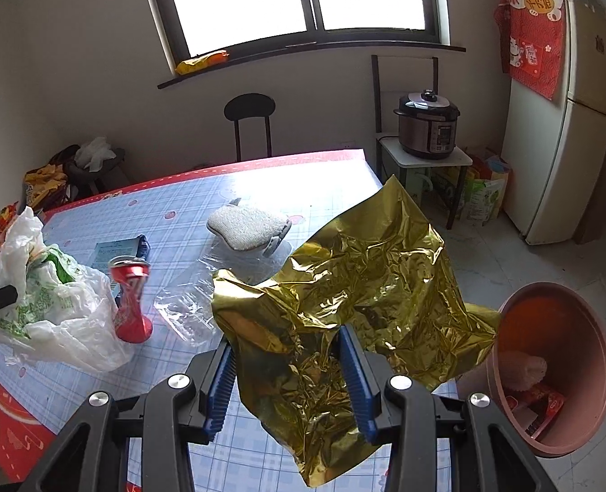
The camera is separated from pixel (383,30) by 110.8cm.
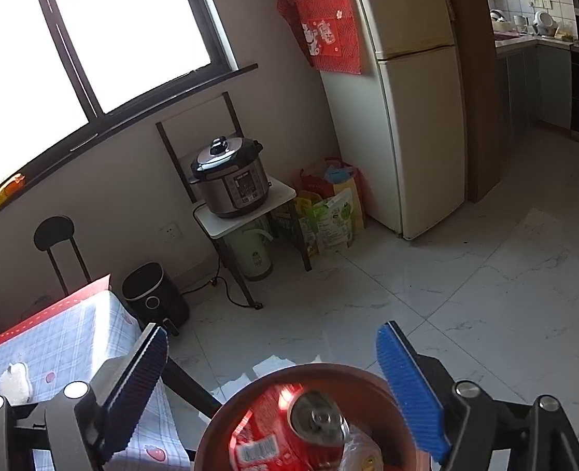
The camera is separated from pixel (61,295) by 131.3cm.
